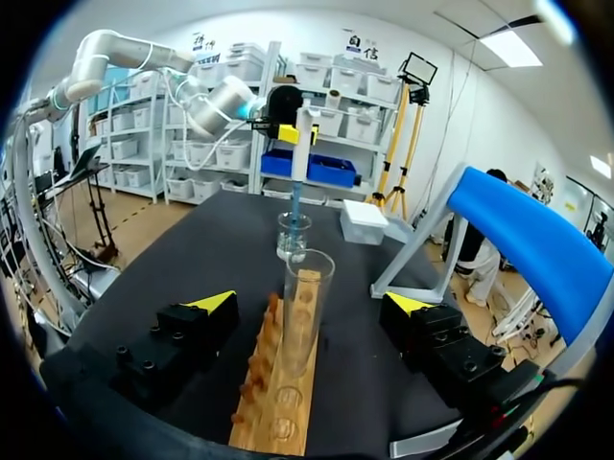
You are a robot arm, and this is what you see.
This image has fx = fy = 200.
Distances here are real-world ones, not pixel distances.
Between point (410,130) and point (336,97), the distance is 1.14 meters.
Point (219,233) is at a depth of 0.44 meters.
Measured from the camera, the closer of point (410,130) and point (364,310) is point (364,310).
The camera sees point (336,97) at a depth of 1.31 meters.
